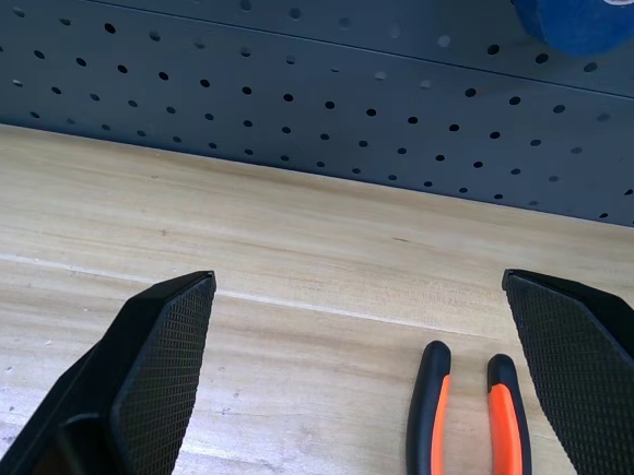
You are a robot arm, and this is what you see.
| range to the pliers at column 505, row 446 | 7.7 inches. |
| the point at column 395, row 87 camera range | 9.5 inches. |
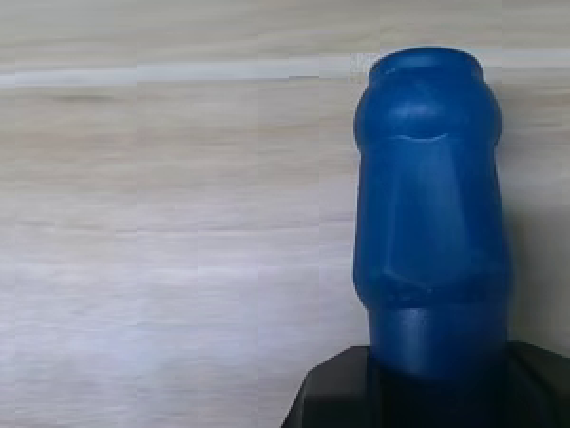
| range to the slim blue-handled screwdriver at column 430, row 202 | 3.5 inches. |
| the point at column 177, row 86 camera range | 5.0 inches. |
